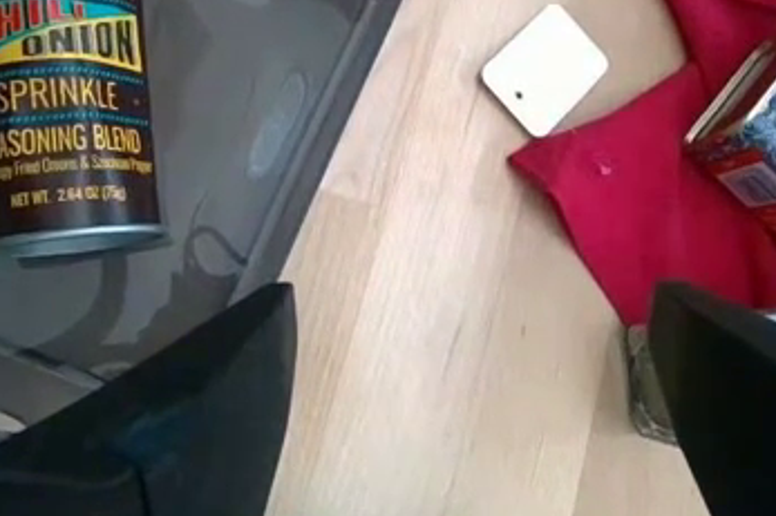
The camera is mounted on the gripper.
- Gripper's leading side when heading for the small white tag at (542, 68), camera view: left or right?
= right
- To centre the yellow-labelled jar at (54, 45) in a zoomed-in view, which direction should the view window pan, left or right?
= left
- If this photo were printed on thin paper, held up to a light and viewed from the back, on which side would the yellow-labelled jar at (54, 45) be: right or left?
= right
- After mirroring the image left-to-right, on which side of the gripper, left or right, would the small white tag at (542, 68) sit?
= left
